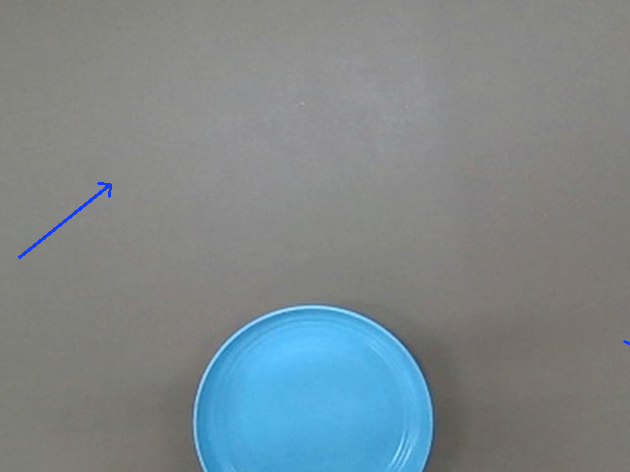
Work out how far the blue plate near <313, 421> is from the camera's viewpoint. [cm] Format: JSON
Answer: {"answer_cm": 56.5}
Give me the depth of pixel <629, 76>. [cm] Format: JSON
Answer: {"answer_cm": 55.2}
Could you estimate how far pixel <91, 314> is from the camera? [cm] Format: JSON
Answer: {"answer_cm": 57.4}
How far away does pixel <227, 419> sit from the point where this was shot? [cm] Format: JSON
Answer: {"answer_cm": 56.5}
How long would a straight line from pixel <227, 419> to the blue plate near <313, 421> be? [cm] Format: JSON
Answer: {"answer_cm": 7.3}
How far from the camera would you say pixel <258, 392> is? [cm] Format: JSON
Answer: {"answer_cm": 56.6}
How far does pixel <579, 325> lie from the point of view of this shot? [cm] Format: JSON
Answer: {"answer_cm": 56.1}
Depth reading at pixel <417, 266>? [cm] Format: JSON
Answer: {"answer_cm": 56.4}
